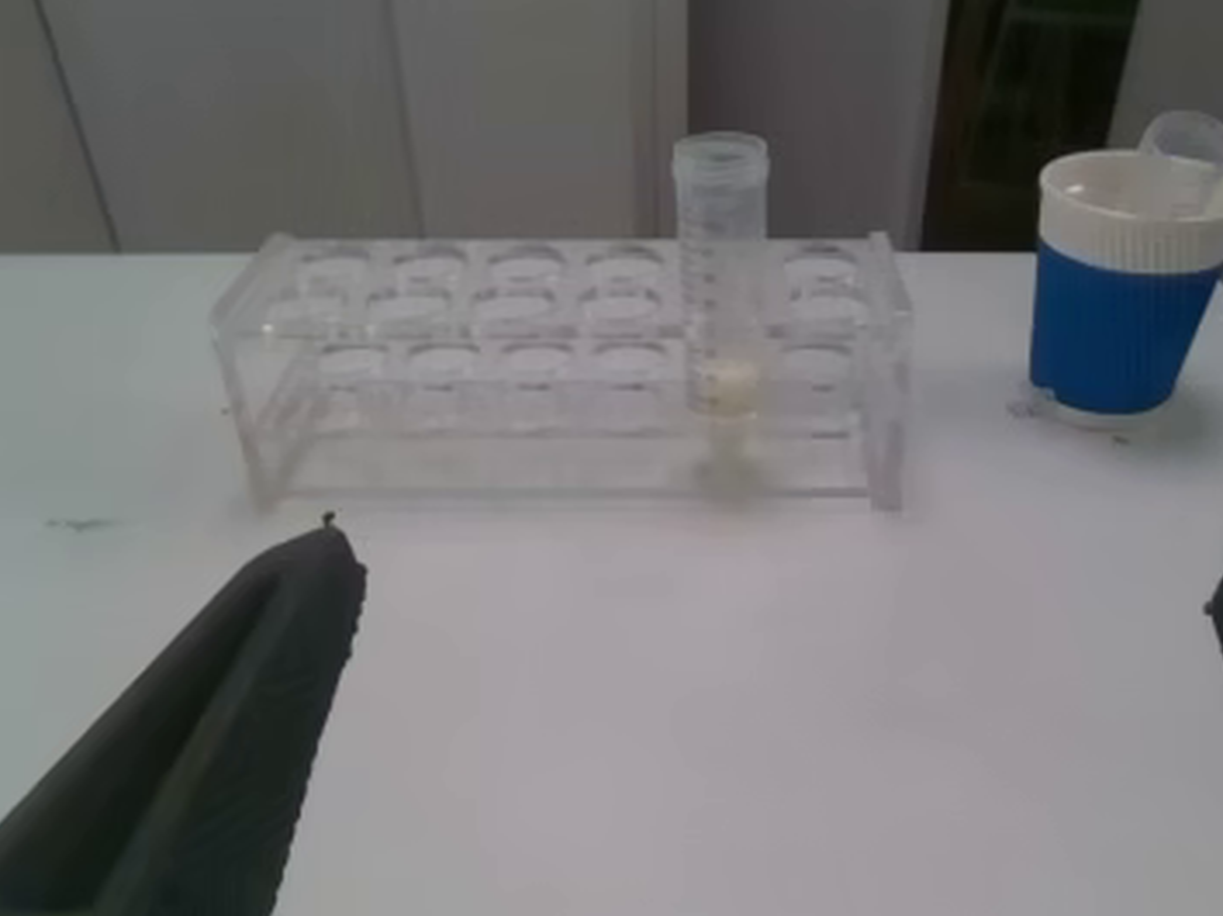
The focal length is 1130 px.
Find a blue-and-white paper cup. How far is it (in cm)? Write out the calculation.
Location: (1127, 267)
Edge pixels: (1038, 284), (1210, 294)
Apparent size = √((1210 - 1038)² + (294 - 284)²) = 172 px
Actual size ≈ 6.3 cm
Depth = focal length × actual size / apparent size = 1130 × 6.3 / 172 = 41.4 cm
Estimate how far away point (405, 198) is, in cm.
135.0
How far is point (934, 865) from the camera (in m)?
0.286
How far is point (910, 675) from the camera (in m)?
0.342
